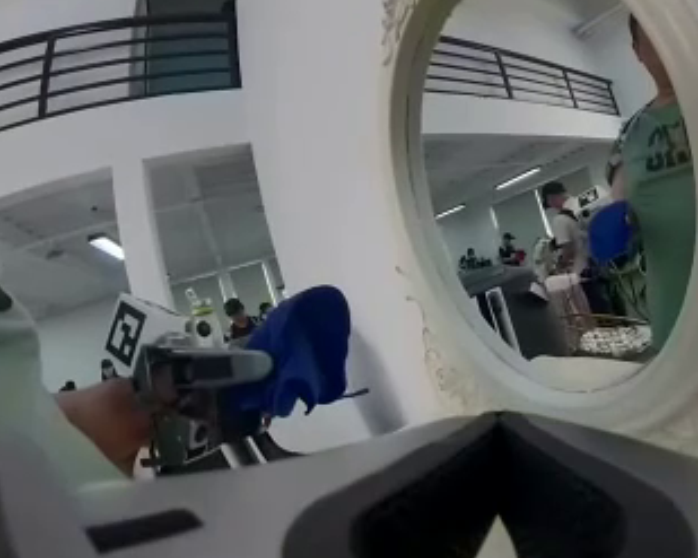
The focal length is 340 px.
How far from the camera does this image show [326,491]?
7.6cm

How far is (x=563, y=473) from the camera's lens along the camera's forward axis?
0.218 feet

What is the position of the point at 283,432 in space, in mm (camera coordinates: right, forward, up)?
(-179, 890, -378)

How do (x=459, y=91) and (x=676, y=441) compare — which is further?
(x=459, y=91)

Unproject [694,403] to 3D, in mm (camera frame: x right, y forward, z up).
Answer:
(289, 193, -127)

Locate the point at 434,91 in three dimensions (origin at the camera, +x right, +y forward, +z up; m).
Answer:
(0.119, 0.502, 0.304)

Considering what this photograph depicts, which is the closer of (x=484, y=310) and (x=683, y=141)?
(x=683, y=141)

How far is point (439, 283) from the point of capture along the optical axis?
575 mm

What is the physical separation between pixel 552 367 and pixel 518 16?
0.462 meters

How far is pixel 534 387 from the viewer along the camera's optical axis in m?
0.419

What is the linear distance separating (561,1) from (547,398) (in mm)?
480

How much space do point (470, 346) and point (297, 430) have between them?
58.1 centimetres

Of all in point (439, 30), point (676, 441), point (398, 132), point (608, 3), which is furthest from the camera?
point (398, 132)

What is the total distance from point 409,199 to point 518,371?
33.8 centimetres

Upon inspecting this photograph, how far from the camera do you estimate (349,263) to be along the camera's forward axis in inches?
40.94

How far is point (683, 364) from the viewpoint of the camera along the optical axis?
0.193 m

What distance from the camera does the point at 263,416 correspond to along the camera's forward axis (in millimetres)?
325

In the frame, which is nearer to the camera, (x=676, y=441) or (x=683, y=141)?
(x=683, y=141)

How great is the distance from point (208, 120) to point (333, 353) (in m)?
2.807

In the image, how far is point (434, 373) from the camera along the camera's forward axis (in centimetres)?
63.8

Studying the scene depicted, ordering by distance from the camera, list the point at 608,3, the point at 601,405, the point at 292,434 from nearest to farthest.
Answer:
the point at 608,3 < the point at 601,405 < the point at 292,434

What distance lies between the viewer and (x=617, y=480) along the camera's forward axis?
0.178 feet

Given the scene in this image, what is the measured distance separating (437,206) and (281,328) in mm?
392
